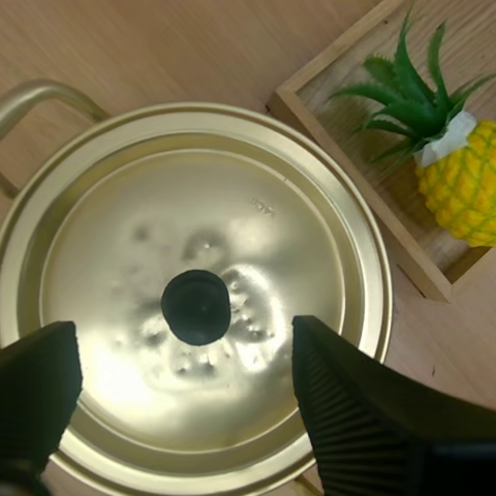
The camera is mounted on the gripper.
To bring the lid to the middle of the view, should the image content be dragged right or left?
right
If you subtract the horizontal image position of the black knob from that of the lid, measured from the left edge, is the result positive?
no
